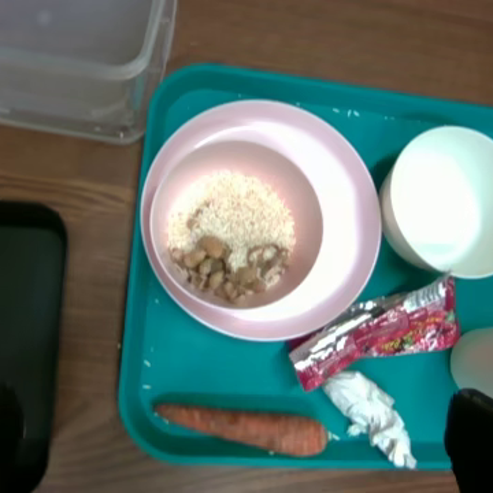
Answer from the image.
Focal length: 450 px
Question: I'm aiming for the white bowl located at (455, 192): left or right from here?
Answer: right

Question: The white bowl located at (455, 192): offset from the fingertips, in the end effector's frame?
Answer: right 7.5 in, then down 2.1 in, then forward 11.7 in

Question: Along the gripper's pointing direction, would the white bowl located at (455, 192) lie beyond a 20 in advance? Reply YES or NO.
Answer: NO

